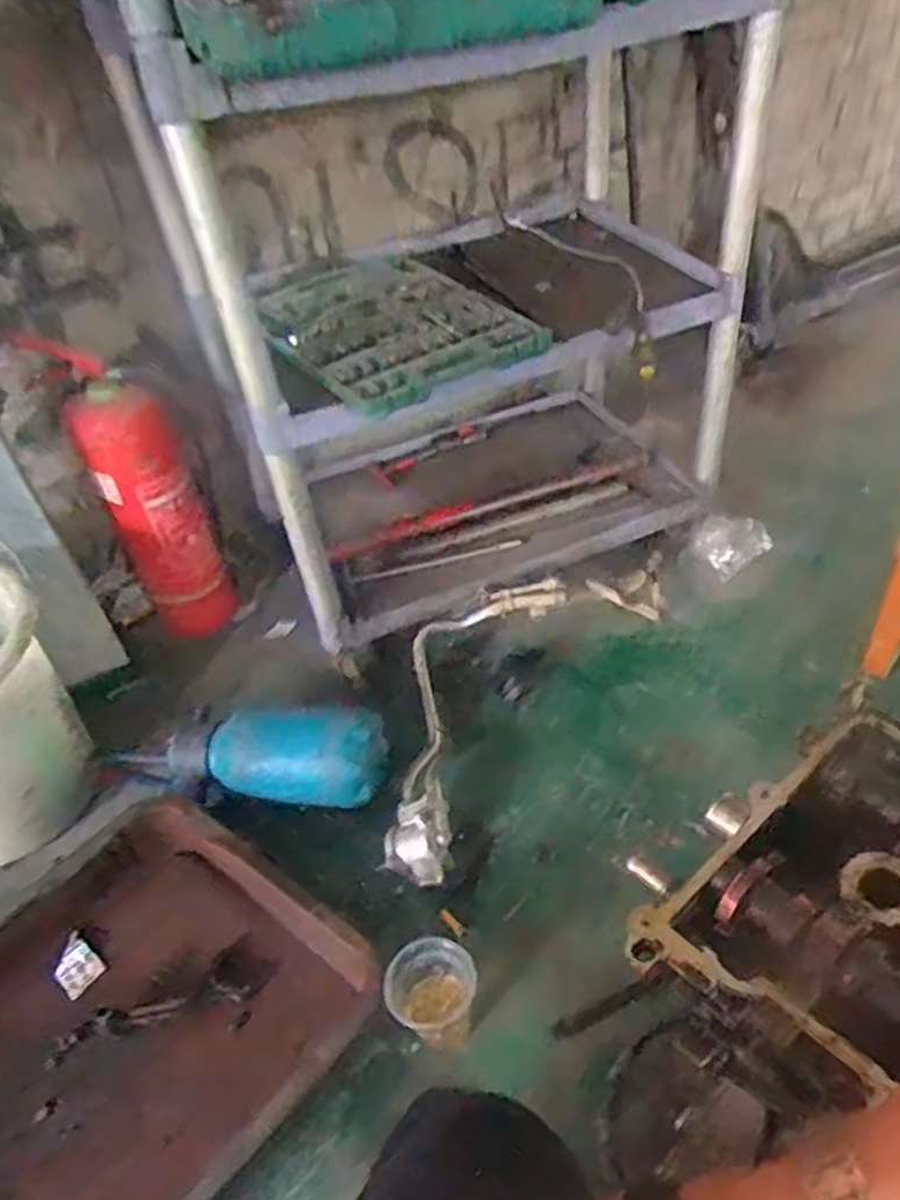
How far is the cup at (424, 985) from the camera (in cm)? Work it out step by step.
Edges: (430, 936), (430, 1047)
Actual size ~ 11.8 cm
Size in the image = 1047 - 936 = 111 px
Focal length ~ 820 px
Distance = focal length * actual size / size in the image = 820 * 11.8 / 111 = 87.2 cm
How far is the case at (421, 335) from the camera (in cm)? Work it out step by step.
Edges: (256, 297), (552, 341)
Actual size ~ 40.1 cm
Size in the image = sqrt((552 - 256)**2 + (341 - 297)**2) = 299 px
Distance = focal length * actual size / size in the image = 820 * 40.1 / 299 = 110.0 cm
